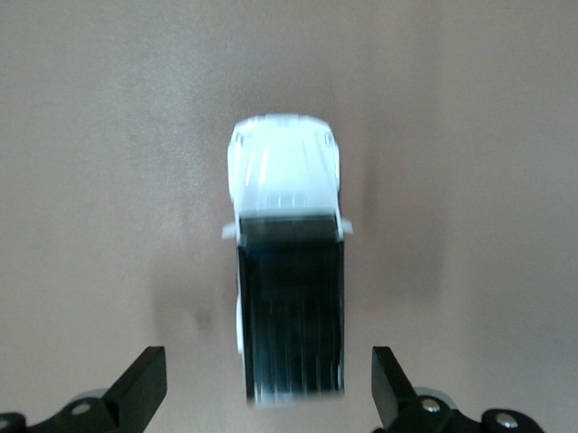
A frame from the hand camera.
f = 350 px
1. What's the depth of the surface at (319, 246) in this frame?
Roughly 5.3 inches.
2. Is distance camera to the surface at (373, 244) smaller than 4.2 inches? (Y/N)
N.
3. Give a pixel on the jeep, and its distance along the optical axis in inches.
(287, 253), 5.3 inches
